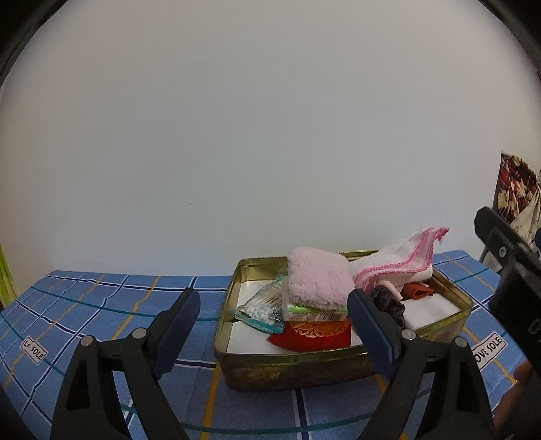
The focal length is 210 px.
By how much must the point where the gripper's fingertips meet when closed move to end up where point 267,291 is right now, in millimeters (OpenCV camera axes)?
(-7, 44, 143)

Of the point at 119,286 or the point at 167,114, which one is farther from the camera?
the point at 119,286

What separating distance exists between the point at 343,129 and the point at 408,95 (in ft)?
0.630

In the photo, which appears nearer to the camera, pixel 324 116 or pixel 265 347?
pixel 265 347

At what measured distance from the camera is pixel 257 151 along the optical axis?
32.3 centimetres

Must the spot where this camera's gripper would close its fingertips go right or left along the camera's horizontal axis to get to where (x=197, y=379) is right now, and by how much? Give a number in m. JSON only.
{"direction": "left", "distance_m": 0.078}

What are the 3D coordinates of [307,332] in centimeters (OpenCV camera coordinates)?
(3.7, 10.4, 19.8)

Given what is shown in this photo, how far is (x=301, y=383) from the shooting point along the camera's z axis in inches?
6.18

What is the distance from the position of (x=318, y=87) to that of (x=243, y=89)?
0.129 meters

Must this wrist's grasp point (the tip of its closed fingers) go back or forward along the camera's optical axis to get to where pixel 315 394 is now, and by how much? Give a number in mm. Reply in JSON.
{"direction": "forward", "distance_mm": 21}

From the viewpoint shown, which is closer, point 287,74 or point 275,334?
point 275,334

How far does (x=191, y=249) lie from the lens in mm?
369

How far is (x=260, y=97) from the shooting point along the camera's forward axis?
297mm

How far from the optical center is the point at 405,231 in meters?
0.372

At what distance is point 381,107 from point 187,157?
370 mm

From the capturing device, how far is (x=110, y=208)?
0.337 meters

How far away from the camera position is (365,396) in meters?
0.139

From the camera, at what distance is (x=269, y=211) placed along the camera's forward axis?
0.354 meters

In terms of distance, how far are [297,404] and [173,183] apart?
0.370 metres

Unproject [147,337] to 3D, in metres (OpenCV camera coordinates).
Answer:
(-0.050, 0.042, 0.064)

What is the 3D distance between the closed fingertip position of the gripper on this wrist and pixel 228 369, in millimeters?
93

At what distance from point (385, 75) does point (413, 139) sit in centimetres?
14.4

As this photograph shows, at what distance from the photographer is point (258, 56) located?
271mm

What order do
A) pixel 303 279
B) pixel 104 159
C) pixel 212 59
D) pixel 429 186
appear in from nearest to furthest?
pixel 303 279 → pixel 212 59 → pixel 104 159 → pixel 429 186

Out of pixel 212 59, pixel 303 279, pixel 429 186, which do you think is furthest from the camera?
pixel 429 186

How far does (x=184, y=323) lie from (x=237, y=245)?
0.285 metres

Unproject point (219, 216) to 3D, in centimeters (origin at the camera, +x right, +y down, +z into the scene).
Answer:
(-9.2, -2.7, 35.4)
